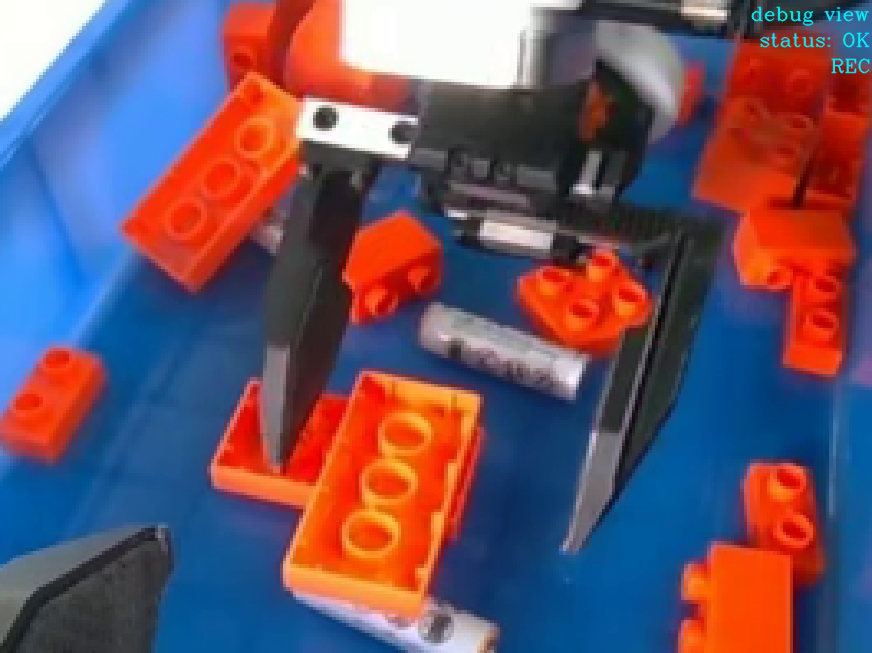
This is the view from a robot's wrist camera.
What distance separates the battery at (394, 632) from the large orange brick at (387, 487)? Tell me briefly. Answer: Somewhere around 3.3 centimeters.
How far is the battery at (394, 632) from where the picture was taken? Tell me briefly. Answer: It's about 23.1 centimeters away.
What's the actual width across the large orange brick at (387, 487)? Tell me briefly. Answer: Roughly 3.2 centimeters.
